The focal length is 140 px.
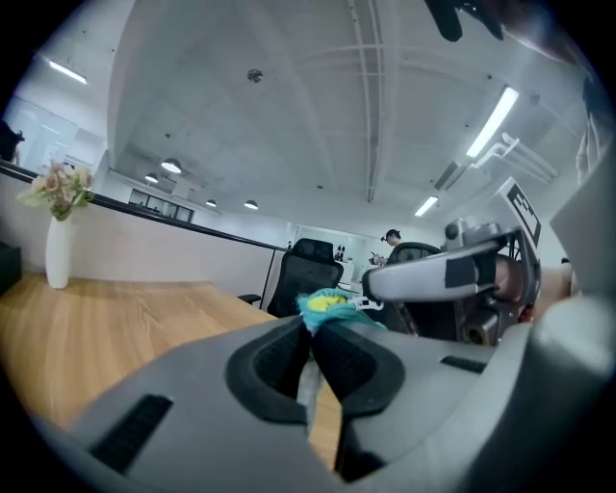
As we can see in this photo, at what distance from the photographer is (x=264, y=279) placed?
1.120 metres

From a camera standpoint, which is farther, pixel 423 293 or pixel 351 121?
pixel 351 121

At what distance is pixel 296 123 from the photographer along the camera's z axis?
8.204ft

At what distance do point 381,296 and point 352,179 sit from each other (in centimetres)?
450.9

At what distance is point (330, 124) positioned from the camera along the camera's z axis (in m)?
2.386

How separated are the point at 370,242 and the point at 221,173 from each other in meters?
6.085

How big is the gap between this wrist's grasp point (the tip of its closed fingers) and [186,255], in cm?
67.3

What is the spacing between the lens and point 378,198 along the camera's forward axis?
4359mm

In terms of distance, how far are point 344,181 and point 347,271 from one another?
3449mm

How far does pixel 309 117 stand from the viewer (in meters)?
2.315

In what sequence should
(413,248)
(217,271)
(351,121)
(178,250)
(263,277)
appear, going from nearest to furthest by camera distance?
1. (178,250)
2. (413,248)
3. (217,271)
4. (263,277)
5. (351,121)

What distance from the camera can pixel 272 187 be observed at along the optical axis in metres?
5.315

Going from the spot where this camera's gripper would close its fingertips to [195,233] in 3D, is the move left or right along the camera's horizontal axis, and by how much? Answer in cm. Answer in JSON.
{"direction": "left", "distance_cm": 50.4}

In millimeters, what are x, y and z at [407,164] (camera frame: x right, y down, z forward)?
(2216, -1792, 2620)

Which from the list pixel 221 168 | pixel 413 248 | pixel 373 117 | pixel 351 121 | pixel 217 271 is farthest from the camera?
pixel 221 168

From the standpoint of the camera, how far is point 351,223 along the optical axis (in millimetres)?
4815

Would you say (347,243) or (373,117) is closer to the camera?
(373,117)

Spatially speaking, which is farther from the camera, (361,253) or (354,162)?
(361,253)

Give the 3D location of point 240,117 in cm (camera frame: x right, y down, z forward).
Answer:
(-152.3, -281.5, 242.7)

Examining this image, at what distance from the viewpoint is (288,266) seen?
1.194m

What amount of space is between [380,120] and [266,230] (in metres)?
4.832

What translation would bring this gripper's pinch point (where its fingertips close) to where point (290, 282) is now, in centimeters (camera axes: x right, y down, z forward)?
(-15.6, 25.8, 102.7)

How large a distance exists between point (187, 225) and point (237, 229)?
575.4 cm

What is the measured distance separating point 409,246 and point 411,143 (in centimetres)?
284.2

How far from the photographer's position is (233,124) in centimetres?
261.5

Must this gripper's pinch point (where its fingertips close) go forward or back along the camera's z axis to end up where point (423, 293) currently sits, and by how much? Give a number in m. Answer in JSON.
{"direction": "back", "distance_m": 0.039}

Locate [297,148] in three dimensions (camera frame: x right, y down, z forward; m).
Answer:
(-0.268, -2.407, 3.253)
